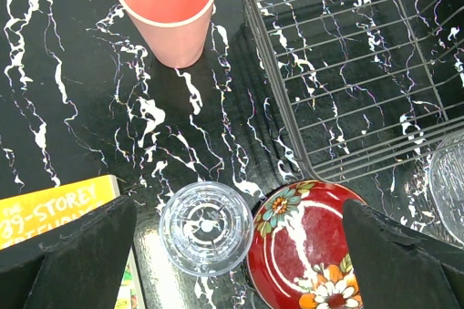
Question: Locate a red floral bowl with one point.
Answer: (307, 251)

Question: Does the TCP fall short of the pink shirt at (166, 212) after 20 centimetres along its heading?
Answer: I'd need a view that shows the pink shirt, and this one doesn't.

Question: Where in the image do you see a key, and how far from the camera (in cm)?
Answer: I'd need a view that shows the key, and this one doesn't.

